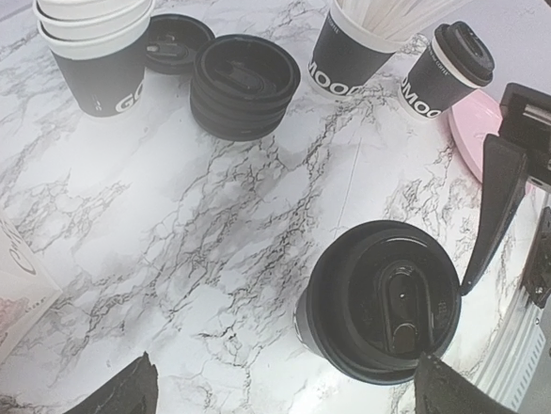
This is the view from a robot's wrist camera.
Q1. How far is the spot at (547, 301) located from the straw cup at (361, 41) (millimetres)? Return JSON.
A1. {"answer_mm": 476}

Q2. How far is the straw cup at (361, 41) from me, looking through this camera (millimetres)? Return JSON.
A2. {"answer_mm": 253}

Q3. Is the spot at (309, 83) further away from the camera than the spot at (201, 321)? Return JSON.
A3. {"answer": true}

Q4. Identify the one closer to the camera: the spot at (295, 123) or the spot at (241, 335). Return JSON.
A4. {"answer": "spot at (241, 335)"}

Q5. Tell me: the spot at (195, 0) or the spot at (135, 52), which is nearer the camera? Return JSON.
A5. {"answer": "spot at (135, 52)"}

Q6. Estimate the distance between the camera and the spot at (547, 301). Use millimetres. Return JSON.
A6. {"answer_mm": 360}

